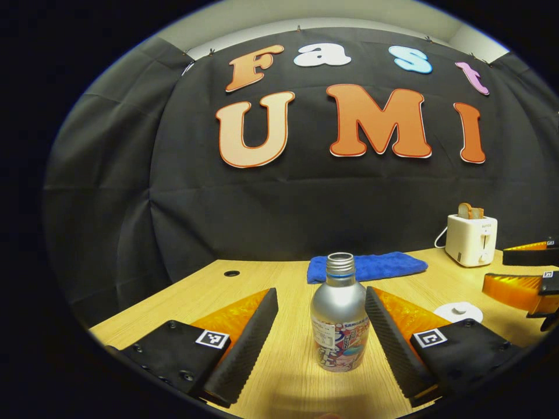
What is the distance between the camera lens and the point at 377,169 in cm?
49.0

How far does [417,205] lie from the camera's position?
18.89 inches

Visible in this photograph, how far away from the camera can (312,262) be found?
53.9 centimetres

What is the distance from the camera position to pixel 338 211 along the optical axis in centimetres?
54.4

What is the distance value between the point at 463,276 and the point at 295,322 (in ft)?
1.448

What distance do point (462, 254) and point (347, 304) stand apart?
1.576 ft

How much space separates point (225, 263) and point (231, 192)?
0.284 meters

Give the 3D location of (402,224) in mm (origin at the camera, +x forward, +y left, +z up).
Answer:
(502, -392, -54)

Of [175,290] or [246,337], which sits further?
[175,290]

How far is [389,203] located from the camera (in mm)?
502

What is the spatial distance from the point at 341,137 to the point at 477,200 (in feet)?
1.980

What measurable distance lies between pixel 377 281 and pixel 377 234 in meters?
0.195

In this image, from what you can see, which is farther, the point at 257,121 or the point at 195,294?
the point at 257,121

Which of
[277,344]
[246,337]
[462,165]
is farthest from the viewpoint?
[462,165]

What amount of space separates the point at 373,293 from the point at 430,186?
56.2cm

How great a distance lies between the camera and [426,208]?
473 mm

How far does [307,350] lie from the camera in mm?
200

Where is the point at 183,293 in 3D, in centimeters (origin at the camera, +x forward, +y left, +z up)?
(41.2, 27.4, -24.7)

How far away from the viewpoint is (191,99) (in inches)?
25.03

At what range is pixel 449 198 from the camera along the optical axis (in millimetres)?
445

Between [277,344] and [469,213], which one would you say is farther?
[469,213]

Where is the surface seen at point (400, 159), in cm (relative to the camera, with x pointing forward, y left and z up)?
(46.6, -36.5, 18.4)

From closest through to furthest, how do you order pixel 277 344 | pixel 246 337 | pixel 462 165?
pixel 246 337 → pixel 277 344 → pixel 462 165
